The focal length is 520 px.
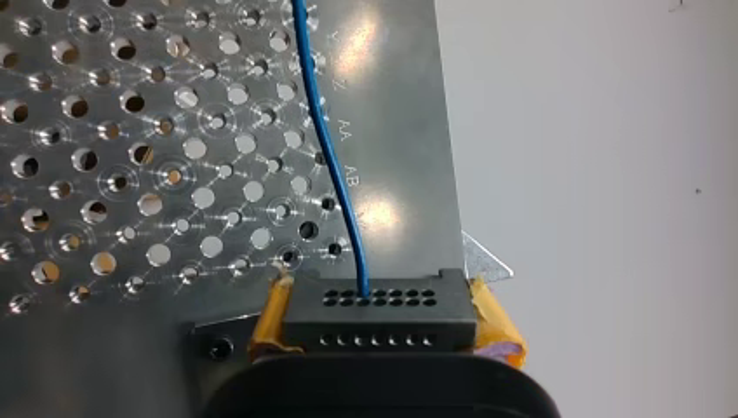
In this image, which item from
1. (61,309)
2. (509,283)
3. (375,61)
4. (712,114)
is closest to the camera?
(61,309)

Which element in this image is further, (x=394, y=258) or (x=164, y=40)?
(x=394, y=258)

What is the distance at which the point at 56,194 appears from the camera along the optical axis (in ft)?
0.648

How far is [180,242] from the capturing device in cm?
21.0

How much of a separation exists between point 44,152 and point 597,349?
0.292m

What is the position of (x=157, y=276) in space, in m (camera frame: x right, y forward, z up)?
(-0.085, 0.208, -0.021)

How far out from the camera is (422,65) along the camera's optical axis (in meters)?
0.238

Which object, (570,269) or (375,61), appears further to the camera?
(570,269)

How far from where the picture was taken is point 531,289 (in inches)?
11.26

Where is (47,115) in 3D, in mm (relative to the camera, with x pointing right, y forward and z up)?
(-120, 195, 40)

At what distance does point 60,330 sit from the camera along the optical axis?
0.199m

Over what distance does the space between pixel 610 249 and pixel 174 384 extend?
0.779ft

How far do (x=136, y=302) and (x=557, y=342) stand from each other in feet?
0.716

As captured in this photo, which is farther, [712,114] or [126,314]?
[712,114]

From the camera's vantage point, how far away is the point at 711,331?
33.3cm

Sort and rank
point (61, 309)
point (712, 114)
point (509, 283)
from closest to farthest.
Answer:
point (61, 309) < point (509, 283) < point (712, 114)

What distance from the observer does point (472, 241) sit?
0.874 feet

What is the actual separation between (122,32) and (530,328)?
0.787 ft

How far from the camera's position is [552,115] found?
10.99 inches

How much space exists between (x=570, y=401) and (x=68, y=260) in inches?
10.53

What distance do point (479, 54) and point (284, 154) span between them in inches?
4.53

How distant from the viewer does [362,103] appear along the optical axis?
0.756 feet

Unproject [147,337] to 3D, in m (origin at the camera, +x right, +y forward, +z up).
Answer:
(-0.089, 0.208, -0.045)
